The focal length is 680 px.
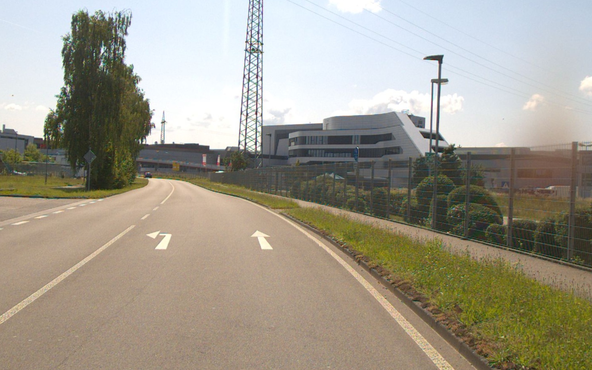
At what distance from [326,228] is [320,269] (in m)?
7.04

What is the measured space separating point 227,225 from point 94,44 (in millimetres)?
39323

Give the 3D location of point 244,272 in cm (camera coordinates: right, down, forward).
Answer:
(-82, 131, 1075)

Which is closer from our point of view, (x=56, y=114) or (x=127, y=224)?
(x=127, y=224)

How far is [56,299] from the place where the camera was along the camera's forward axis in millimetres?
8185

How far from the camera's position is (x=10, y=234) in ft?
56.1

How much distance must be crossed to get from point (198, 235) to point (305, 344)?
1130 centimetres

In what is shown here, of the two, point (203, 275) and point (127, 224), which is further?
point (127, 224)

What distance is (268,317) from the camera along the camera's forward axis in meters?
7.49

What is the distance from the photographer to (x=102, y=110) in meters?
54.8

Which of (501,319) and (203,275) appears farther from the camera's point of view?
(203,275)

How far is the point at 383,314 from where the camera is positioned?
7.75 m

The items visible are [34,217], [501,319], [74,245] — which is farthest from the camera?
[34,217]

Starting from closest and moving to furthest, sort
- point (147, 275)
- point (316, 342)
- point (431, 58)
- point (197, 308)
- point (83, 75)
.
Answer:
point (316, 342), point (197, 308), point (147, 275), point (431, 58), point (83, 75)

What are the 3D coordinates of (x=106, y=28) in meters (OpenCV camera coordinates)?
(-15.82, -12.49, 56.06)

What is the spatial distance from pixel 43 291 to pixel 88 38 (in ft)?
161

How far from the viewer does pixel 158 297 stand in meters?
8.54

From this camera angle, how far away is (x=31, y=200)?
32.6 metres

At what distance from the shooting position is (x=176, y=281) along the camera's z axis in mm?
9737

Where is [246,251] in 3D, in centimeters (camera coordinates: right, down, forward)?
(-99, 128, 1366)

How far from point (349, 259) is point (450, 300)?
5.42 m

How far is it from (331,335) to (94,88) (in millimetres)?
51768

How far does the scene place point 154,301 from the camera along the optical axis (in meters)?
8.24
